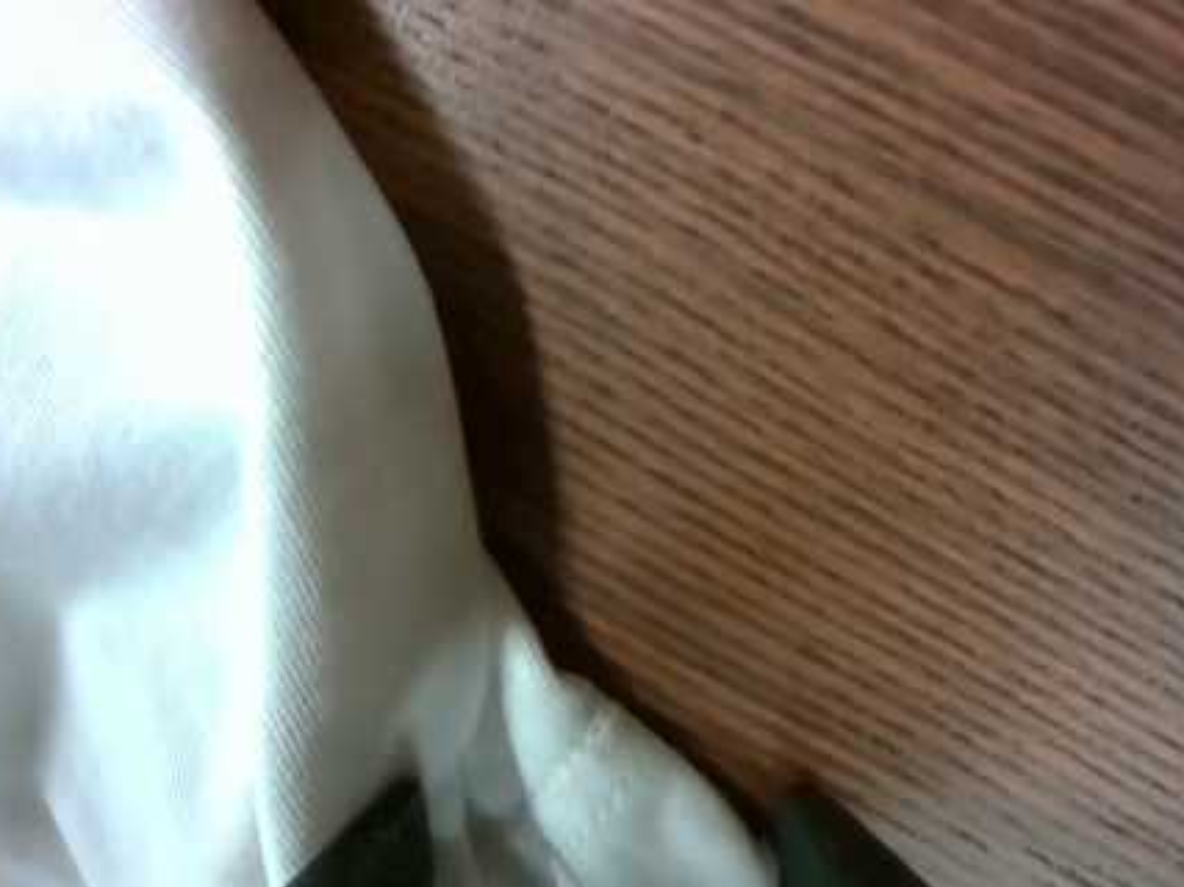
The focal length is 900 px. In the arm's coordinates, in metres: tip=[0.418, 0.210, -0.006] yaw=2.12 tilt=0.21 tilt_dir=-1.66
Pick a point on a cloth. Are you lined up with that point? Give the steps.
Cloth: at (137, 619)
Where the gripper would land: (622, 826)
Error right in the image ≈ -0.054 m
Error up in the image ≈ 0.019 m
Image right, in the arm's axes = (cos(yaw), sin(yaw)) = (cos(2.12), sin(2.12)) = (-0.522, 0.853)
Image up, in the arm's axes = (-sin(yaw), cos(yaw)) = (-0.853, -0.522)
Move = error right · image right + error up · image up = -0.054 · (-0.522, 0.853) + 0.019 · (-0.853, -0.522) = (0.012, -0.056) m
Target = tip + move = (0.418, 0.210) + (0.012, -0.056) = (0.430, 0.154) m
Distance to move = √(0.012² + (-0.056)²) = 0.057 m
Lined up (within 0.02 m)? 0.057 ≥ 0.02, so no
